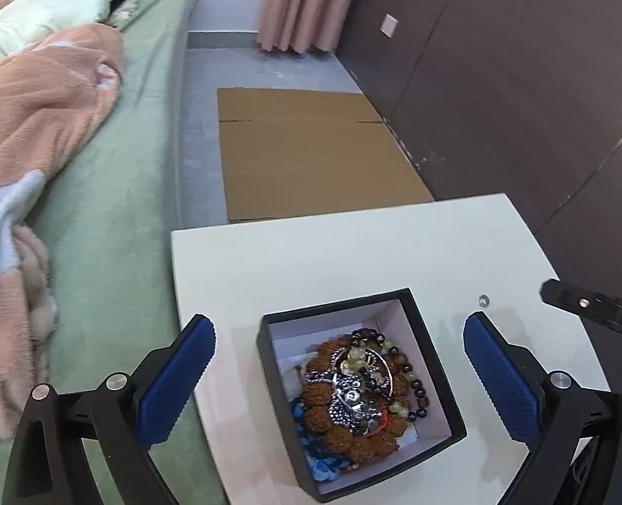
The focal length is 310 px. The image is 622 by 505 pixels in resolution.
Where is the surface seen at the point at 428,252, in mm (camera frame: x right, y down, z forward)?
(122, 1, 312)

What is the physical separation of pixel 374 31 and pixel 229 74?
0.704m

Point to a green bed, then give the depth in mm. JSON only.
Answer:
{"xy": [108, 208], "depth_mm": 257}

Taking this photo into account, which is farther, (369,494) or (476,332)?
(369,494)

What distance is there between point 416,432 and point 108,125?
1.533 feet

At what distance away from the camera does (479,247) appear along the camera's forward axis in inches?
13.11

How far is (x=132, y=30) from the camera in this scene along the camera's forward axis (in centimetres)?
46.5

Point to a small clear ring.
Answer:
(483,300)

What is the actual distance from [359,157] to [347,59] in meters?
0.777

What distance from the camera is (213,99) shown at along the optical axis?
1.097m

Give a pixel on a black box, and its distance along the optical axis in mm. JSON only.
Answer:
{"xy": [431, 363], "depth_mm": 194}

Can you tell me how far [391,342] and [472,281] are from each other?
139mm

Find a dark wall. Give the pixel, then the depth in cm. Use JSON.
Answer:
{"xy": [566, 56], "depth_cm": 44.9}

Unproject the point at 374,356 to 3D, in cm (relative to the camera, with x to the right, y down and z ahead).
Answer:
(4.4, 7.5, 21.3)

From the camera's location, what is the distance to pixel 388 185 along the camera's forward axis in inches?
40.48

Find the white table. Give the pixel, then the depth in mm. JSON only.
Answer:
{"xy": [337, 259], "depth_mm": 284}

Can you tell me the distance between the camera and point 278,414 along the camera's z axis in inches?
7.42

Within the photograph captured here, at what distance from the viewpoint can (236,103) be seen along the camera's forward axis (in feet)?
3.642

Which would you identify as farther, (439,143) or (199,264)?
(439,143)

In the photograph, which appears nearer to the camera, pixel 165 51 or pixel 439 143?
pixel 165 51

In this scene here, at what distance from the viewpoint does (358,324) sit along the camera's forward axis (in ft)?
0.769

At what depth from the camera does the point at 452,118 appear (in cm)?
88.0
